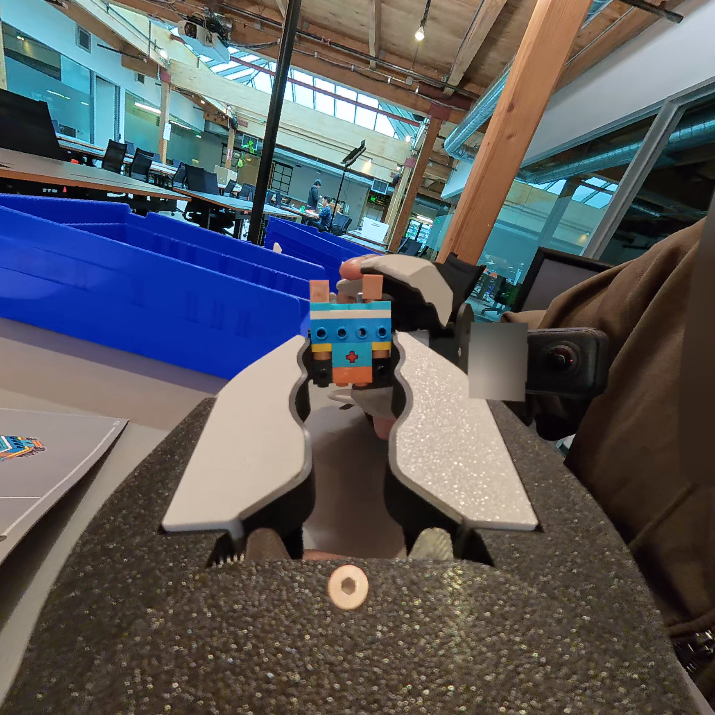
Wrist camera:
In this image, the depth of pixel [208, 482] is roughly 6.9 centimetres.
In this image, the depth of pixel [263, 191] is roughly 143.8 centimetres.
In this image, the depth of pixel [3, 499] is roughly 13.7 centimetres.
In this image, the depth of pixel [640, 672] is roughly 4.5 centimetres.
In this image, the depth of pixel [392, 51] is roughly 491.5 centimetres.
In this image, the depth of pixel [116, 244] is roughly 26.2 centimetres.
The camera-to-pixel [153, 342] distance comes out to 30.5 centimetres.
